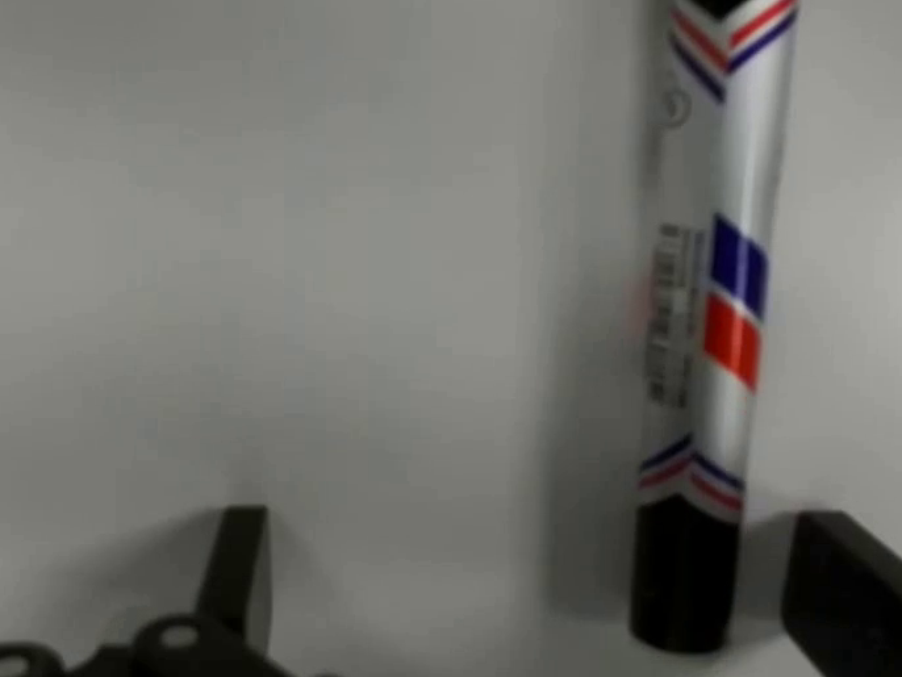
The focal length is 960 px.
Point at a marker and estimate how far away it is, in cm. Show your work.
Pixel: (700, 463)
Opposite edges: (653, 294), (767, 306)
Apparent span = √((767 − 653)² + (306 − 294)²) = 115 px
Actual span ≈ 1.5 cm
Depth = focal length × actual span ÷ apparent span = 960 × 1.5 ÷ 115 = 12.5 cm
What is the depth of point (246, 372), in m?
0.15
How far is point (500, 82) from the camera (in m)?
0.13
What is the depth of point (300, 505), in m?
0.16
